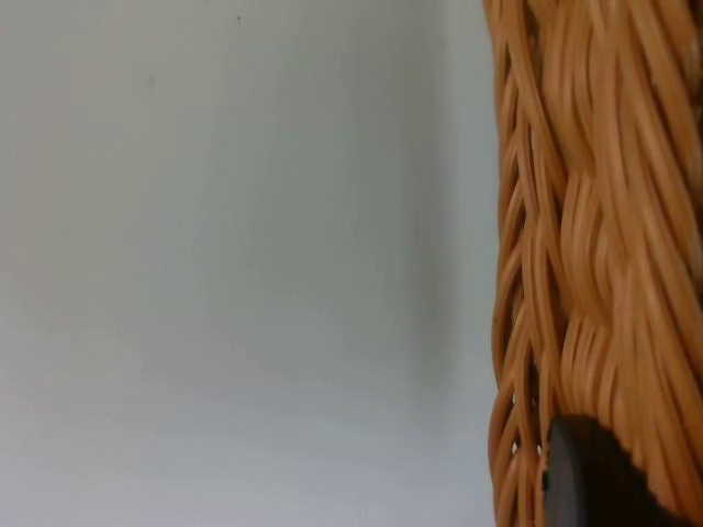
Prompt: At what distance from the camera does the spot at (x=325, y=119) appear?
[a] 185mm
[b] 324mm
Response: [b] 324mm

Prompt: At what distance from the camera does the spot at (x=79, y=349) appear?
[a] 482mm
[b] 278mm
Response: [b] 278mm

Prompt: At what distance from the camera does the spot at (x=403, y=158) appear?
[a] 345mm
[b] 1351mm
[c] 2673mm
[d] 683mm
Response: [a] 345mm

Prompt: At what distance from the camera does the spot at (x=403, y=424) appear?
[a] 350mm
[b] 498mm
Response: [a] 350mm

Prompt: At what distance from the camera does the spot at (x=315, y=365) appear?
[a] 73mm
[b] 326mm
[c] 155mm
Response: [b] 326mm

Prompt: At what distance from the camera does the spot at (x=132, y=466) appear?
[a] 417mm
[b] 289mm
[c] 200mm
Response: [b] 289mm

